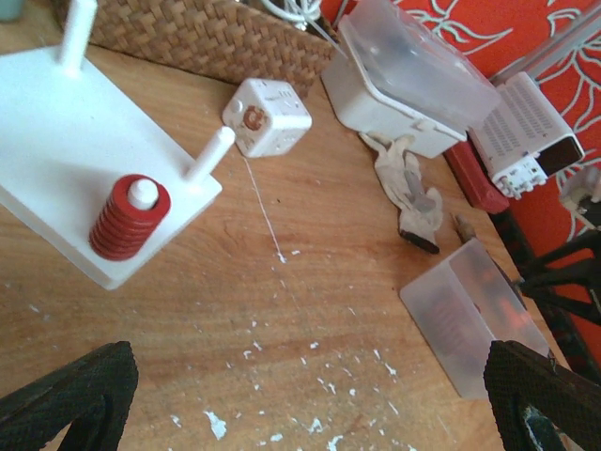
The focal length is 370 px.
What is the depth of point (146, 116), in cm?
28.6
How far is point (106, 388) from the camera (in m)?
0.08
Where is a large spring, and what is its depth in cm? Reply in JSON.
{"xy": [138, 202], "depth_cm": 18.5}
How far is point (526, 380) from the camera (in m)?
0.08
